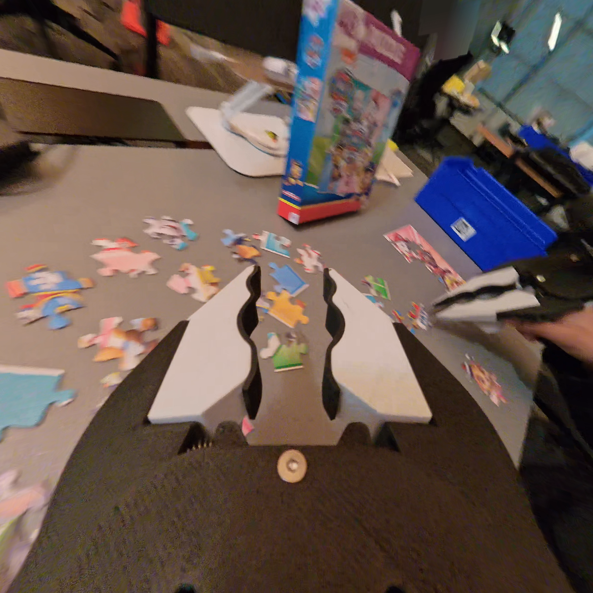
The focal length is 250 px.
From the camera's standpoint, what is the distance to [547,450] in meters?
0.378

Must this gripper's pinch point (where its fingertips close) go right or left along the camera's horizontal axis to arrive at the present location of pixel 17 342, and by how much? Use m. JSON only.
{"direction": "left", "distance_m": 0.189}

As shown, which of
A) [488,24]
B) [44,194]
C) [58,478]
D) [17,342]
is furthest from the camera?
[488,24]

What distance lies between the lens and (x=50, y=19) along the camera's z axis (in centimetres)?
129.4

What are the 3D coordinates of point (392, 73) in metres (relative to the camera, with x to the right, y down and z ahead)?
(0.120, -0.279, 0.312)

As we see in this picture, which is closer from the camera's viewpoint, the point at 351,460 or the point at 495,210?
the point at 351,460

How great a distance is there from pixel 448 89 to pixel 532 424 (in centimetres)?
430.5

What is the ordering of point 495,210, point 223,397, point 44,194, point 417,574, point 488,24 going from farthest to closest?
point 488,24 > point 495,210 > point 44,194 > point 223,397 > point 417,574

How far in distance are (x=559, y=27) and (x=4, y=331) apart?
762.8cm

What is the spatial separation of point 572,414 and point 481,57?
527.8cm

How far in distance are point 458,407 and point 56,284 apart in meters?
0.267

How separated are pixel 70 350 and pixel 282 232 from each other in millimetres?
252

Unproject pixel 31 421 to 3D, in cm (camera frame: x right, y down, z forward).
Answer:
(-16.0, 7.6, 15.0)

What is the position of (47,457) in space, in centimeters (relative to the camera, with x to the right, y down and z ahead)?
(-14.7, 9.5, 14.7)

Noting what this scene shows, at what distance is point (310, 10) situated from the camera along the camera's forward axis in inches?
9.20

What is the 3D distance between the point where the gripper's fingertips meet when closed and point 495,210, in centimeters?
55.1

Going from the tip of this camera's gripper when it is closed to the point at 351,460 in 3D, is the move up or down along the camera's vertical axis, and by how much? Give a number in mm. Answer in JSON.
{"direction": "down", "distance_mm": 48}

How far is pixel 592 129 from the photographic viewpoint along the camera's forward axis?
4487 mm

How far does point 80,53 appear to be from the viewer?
149.2 centimetres

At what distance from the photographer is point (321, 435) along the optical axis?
0.220 meters

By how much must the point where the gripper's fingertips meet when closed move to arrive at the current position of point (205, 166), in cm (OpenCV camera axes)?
(-12.8, -16.9, 19.7)

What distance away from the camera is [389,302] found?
0.361 meters

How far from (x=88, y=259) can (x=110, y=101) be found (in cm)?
27.1

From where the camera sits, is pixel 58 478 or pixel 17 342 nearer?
pixel 58 478

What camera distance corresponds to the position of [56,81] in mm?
313

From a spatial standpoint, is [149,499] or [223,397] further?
[223,397]

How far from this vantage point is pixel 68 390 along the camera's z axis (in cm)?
16.5
